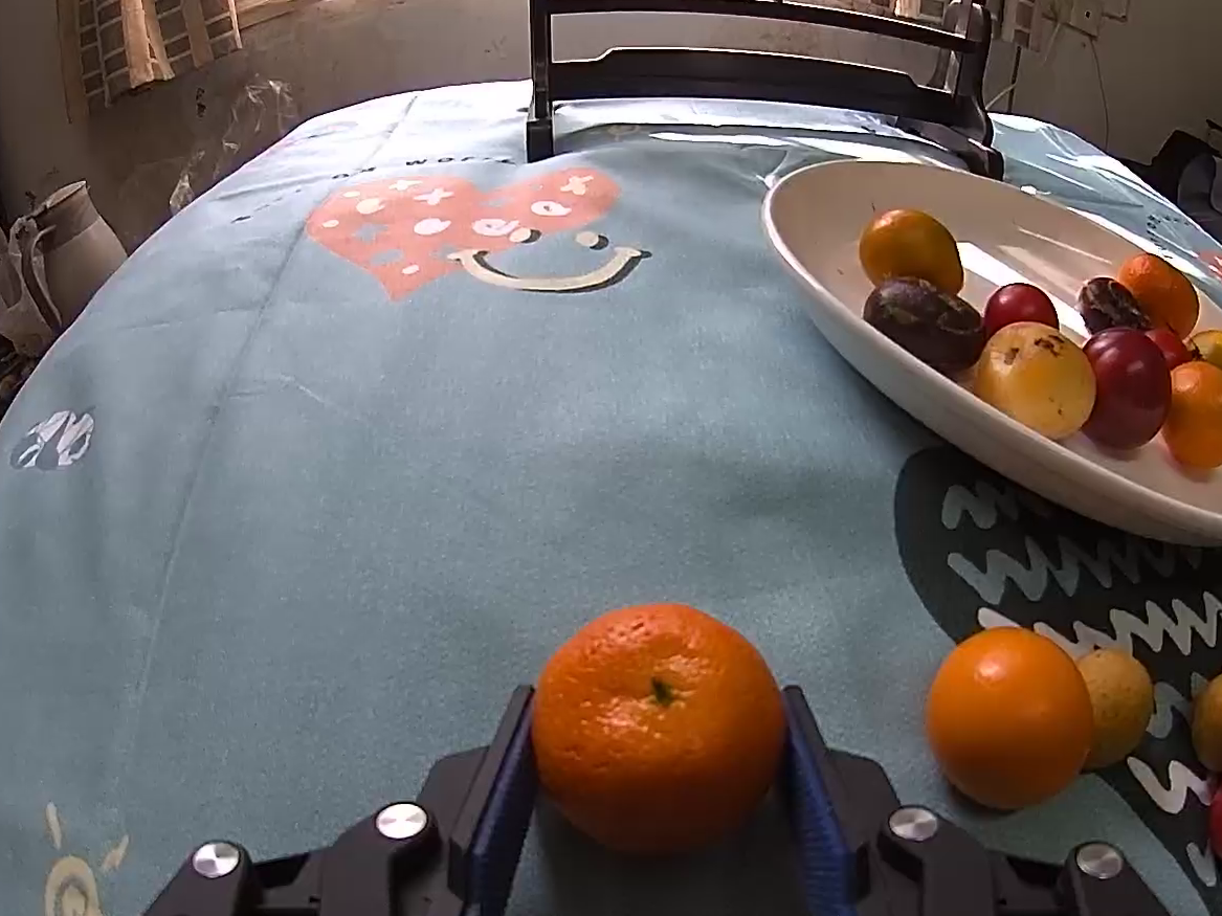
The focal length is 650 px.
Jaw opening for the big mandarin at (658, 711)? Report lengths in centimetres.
4.1
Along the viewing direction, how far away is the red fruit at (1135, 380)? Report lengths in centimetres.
16.0
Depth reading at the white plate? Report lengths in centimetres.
28.4
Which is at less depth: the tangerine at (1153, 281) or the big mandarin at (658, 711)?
big mandarin
